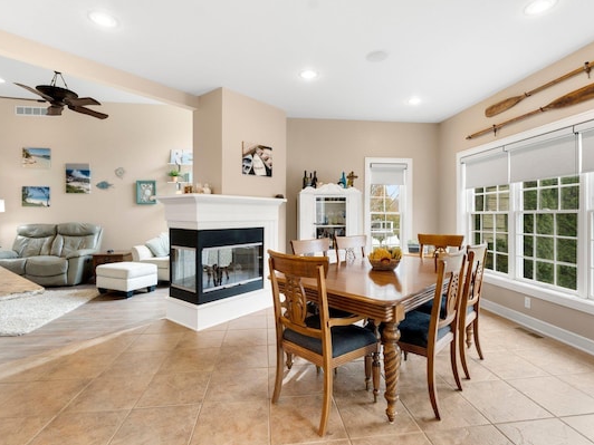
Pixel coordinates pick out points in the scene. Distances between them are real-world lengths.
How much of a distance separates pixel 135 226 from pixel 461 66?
5.90 meters

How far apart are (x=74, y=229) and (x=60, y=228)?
0.24 meters

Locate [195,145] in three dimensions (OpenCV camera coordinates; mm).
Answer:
(-1279, -987, 3813)

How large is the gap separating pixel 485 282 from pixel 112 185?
21.4ft

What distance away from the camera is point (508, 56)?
2.66 meters

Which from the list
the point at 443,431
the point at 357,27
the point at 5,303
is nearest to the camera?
the point at 443,431

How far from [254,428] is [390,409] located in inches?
31.4

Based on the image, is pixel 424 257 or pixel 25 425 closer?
pixel 25 425

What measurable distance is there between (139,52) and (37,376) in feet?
9.32

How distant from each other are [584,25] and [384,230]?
311 centimetres

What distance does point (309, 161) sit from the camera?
4.57m

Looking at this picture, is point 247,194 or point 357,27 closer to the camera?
point 357,27

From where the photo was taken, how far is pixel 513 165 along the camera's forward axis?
3.27 meters

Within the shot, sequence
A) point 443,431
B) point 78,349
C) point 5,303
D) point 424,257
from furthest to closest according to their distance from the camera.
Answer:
point 5,303 > point 424,257 > point 78,349 > point 443,431

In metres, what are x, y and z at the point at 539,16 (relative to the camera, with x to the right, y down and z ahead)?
(1.82, -1.55, 2.10)

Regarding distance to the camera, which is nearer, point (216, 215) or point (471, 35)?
point (471, 35)

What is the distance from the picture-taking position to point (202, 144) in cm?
373

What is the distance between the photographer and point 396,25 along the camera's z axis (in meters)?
2.27

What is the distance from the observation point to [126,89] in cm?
326

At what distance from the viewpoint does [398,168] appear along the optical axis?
4660 millimetres

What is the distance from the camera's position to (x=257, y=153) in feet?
12.7

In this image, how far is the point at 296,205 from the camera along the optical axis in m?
4.55

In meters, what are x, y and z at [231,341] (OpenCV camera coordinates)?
(-0.63, 1.16, 2.94)
